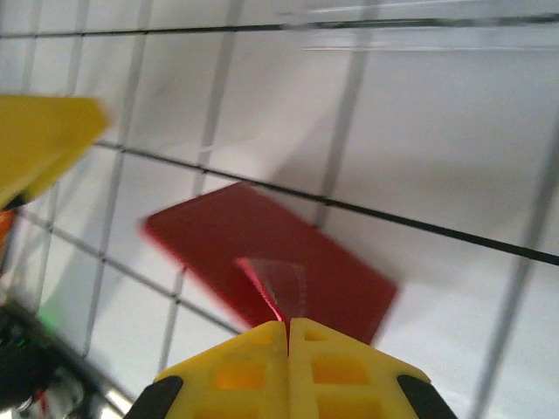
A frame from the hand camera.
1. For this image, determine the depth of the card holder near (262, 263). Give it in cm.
14.1
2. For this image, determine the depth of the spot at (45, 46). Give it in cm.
37.5
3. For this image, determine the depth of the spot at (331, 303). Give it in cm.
14.0
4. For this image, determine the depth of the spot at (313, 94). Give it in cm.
20.6
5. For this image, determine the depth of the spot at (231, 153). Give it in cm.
23.7
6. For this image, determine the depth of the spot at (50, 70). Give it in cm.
36.9
